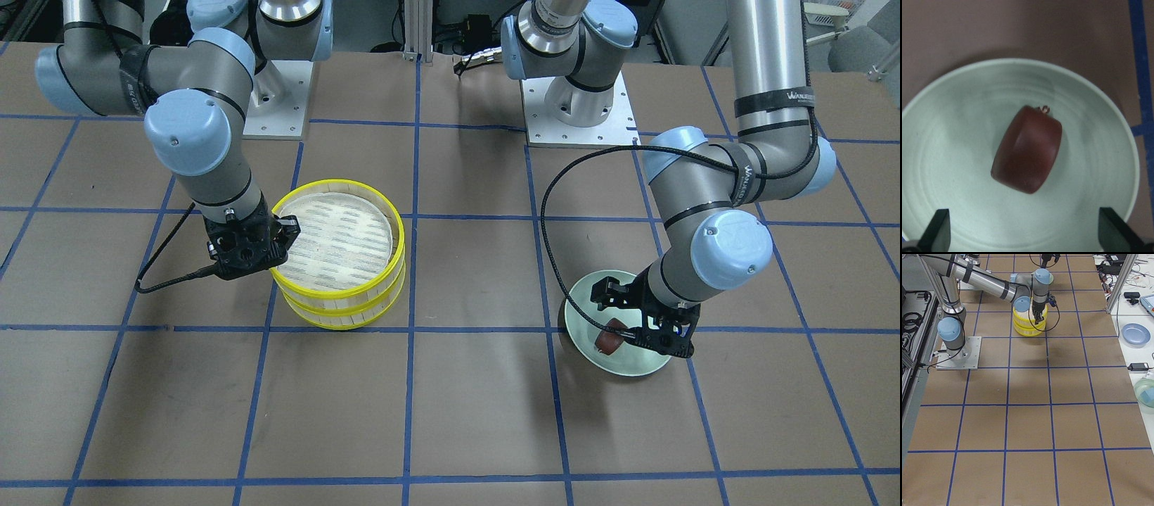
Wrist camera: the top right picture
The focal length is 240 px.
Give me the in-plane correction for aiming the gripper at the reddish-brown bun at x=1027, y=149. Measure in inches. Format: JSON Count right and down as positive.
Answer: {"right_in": 0.2, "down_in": -1.6}
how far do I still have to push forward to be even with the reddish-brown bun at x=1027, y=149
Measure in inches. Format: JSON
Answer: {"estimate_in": 0.3}
